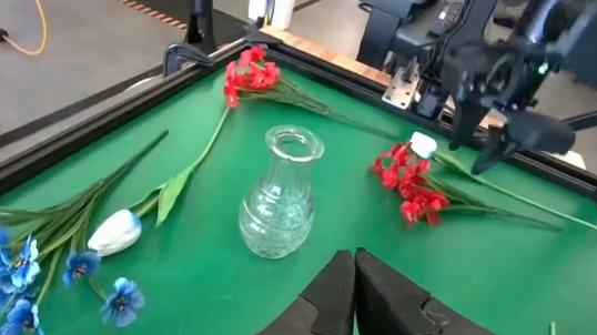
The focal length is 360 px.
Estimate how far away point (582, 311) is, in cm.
44.5
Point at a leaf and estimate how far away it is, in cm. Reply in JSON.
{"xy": [170, 189], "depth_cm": 38.7}
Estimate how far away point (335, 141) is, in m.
0.563
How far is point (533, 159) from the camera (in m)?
0.674
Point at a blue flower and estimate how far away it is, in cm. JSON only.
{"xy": [125, 300], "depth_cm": 28.1}
